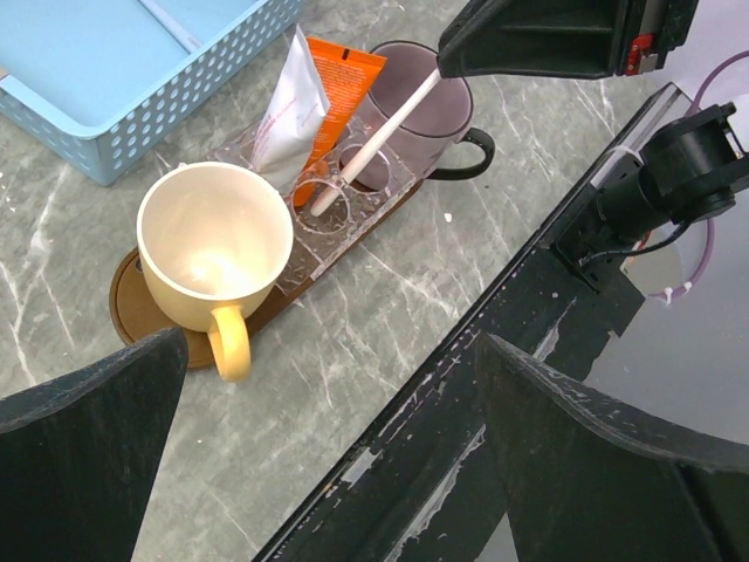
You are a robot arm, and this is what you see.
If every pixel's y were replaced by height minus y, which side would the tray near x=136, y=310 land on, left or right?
left

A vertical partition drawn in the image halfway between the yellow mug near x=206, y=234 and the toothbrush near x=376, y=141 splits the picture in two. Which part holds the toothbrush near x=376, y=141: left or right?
right

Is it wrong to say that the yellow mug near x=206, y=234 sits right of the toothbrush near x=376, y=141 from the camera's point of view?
yes

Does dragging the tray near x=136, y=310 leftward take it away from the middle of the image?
yes

